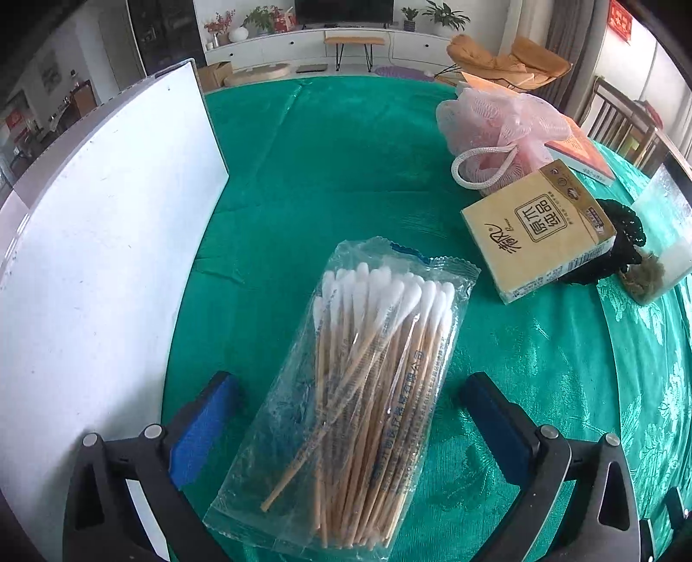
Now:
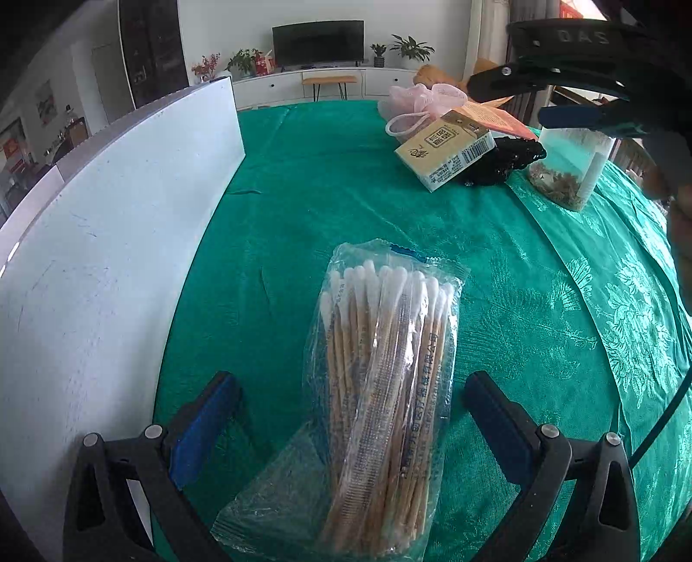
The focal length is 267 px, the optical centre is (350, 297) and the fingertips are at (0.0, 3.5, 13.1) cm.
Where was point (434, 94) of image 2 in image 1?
[533, 120]
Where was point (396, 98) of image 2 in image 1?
[472, 115]
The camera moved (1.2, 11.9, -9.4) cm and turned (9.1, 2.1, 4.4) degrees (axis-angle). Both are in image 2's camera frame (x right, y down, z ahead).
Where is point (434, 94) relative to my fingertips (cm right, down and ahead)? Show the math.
In image 1: (533, 120)
Lens distortion: too large to triangulate
Estimated depth ≈ 19.8 cm
Right of the camera ≈ 8.4 cm
Down from the camera ≈ -20.2 cm
From the fingertips = (right, down, depth) - fingertips = (8.4, -20.2, 19.8) - (0.0, 3.5, 13.1) = (8.4, -23.7, 6.7) cm
Between the fingers? no
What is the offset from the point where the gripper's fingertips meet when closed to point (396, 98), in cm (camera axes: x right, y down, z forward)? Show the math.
In image 1: (472, 115)
Lens distortion: too large to triangulate
Estimated depth ≈ 20.5 cm
Right of the camera ≈ 4.5 cm
Down from the camera ≈ -19.5 cm
From the fingertips = (right, down, depth) - fingertips = (4.5, -19.5, 20.5) - (0.0, 3.5, 13.1) = (4.5, -23.0, 7.4) cm
Between the fingers? no
